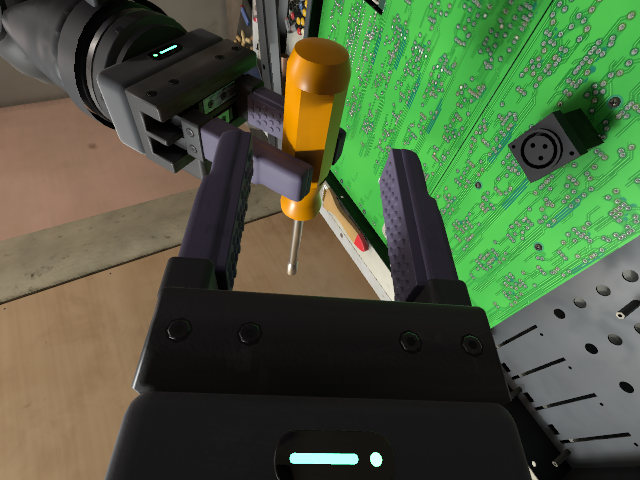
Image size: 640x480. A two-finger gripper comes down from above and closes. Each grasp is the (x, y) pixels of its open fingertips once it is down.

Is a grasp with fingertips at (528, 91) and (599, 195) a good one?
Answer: Yes

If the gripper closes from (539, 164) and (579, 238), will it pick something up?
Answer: No

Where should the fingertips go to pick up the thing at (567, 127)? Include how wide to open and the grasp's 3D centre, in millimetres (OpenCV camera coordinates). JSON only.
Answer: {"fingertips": [[538, 105], [586, 179]], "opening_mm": 49, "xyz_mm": [134, -54, 193]}

